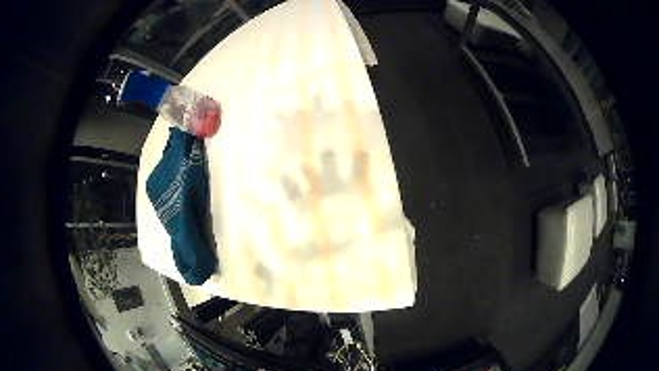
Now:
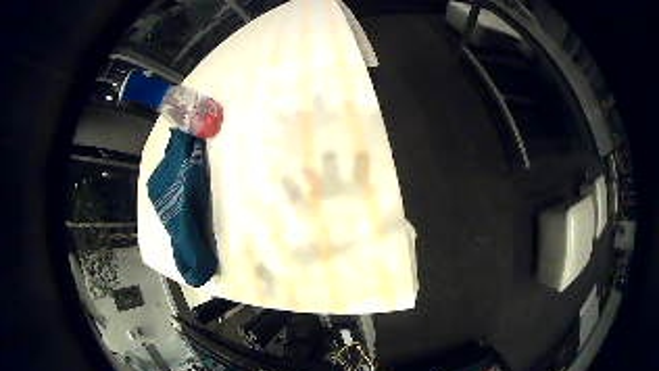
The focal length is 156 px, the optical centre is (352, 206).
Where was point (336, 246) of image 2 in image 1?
[335, 245]
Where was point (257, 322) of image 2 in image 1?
[256, 320]
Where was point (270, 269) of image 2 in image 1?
[269, 269]
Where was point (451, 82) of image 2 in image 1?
[450, 81]
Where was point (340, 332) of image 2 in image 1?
[340, 331]
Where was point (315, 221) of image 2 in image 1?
[315, 220]
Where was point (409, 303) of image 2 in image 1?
[408, 301]
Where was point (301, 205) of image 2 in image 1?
[300, 204]
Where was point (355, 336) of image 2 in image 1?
[355, 335]
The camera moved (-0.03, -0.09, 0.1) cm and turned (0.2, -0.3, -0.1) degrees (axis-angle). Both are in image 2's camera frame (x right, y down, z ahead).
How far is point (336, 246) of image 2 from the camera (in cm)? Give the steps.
Same point in image 1: (335, 245)
Lens distortion: small
Corrected for the turn = (335, 245) rotated by (-0.2, 0.3, 0.1) degrees = (336, 246)
Shift in x = 336 - 336 = 0 px, too small to triangulate
Depth by eye ~ 18.2 cm
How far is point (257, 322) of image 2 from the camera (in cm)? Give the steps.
Same point in image 1: (256, 320)
Lens distortion: too large to triangulate
Depth by eye ~ 22.0 cm
